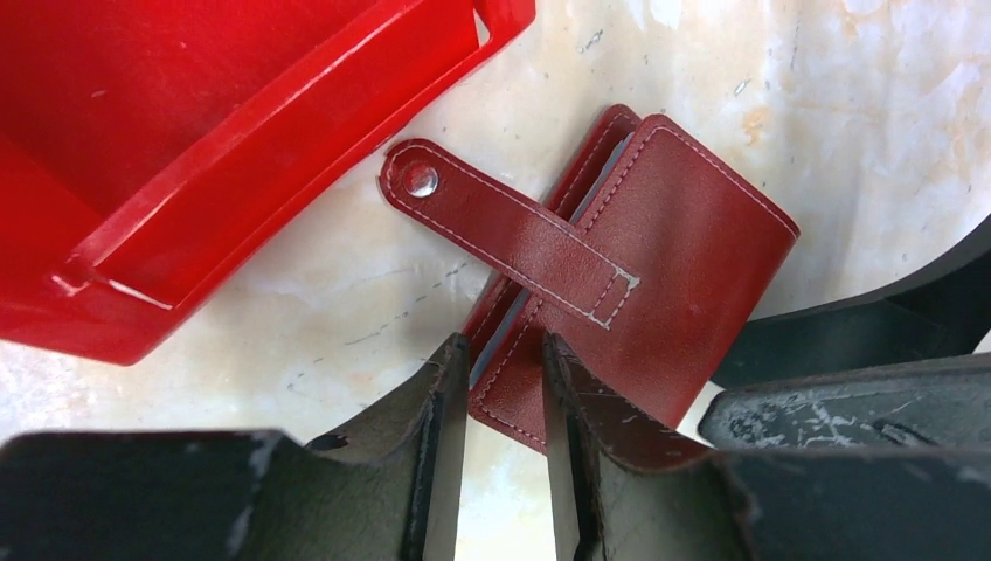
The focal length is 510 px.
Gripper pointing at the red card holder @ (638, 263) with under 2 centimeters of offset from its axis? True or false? false
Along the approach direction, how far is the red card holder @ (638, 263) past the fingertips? Still 1.9 centimeters.
